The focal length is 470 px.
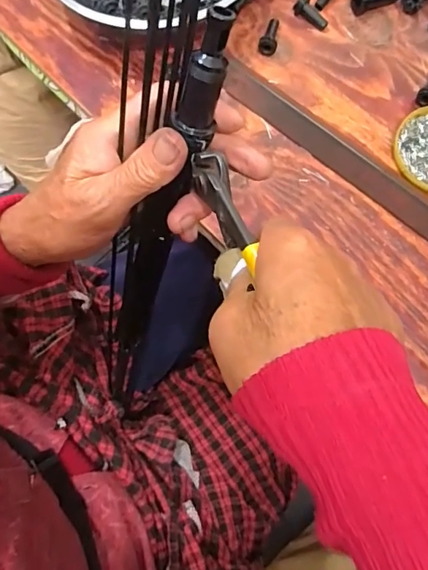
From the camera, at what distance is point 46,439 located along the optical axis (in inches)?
16.57

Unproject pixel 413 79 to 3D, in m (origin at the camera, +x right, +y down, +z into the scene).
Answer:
(0.196, -0.203, 0.435)

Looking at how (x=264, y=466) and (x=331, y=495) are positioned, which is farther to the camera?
(x=264, y=466)

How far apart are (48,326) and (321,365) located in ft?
1.13

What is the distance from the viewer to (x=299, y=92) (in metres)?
0.44

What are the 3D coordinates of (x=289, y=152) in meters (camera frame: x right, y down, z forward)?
(0.071, -0.125, 0.427)

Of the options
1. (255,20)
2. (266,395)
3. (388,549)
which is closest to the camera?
(388,549)

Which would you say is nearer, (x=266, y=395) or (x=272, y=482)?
(x=266, y=395)

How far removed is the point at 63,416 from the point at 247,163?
292 mm

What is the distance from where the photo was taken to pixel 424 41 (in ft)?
1.46

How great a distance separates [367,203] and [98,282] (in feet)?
0.97

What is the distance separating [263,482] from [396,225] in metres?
0.29

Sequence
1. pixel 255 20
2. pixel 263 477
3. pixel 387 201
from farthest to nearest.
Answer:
1. pixel 263 477
2. pixel 255 20
3. pixel 387 201

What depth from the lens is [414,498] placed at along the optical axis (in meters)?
0.14

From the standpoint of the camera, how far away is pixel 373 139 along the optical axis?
42.6 centimetres

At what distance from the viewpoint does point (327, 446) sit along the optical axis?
14.4cm

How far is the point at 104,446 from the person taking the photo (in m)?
0.42

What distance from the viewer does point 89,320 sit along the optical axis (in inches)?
19.57

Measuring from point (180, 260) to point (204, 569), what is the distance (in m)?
0.29

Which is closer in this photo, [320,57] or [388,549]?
[388,549]

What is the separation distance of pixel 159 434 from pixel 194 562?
0.362ft

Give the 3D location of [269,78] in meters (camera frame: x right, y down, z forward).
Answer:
(0.055, -0.204, 0.441)

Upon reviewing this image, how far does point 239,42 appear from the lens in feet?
1.47
